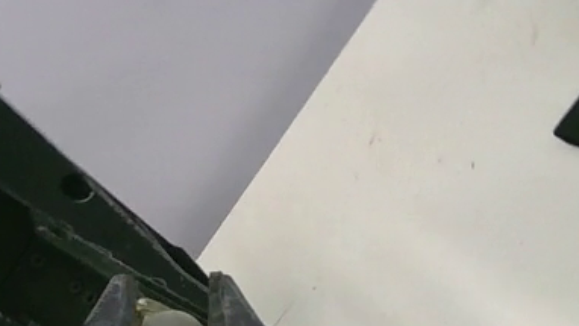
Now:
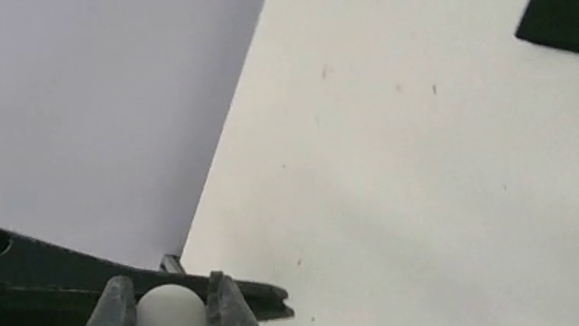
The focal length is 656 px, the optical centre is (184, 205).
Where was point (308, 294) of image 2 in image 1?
[317, 315]
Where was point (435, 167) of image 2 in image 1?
[462, 224]
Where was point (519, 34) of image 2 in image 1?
[556, 132]
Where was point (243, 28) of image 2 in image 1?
[295, 95]
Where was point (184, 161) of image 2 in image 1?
[211, 193]
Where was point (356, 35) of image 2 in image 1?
[409, 116]
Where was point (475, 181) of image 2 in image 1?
[496, 237]
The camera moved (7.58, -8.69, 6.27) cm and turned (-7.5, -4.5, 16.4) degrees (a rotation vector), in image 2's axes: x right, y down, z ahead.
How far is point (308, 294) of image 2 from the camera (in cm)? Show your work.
Match in image 1: (317, 315)
Lens distortion: small
Corrected for the turn = (317, 315) rotated by (7.5, 4.5, -16.4) degrees = (383, 181)
Parallax in y = 181 - 294 = -113 px
Pixels from centre = 181 - 205 = -24 px
Depth = (focal length * move down - pixels from centre * move ahead) / parallax = (656 * (-8.69) - (-24) * 6.27) / (-113) = (-5700.64 - (-150.48)) / (-113) = -5550.16 / (-113) = 49.1 cm
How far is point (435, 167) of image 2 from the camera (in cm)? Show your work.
Match in image 1: (462, 224)
Lens distortion: small
Corrected for the turn = (462, 224) rotated by (7.5, 4.5, -16.4) degrees = (510, 47)
Parallax in y = 47 - 167 = -120 px
Pixels from centre = 47 - 205 = -158 px
Depth = (focal length * move down - pixels from centre * move ahead) / parallax = (656 * (-8.69) - (-158) * 6.27) / (-120) = (-5700.64 - (-990.66)) / (-120) = -4709.98 / (-120) = 39.2 cm
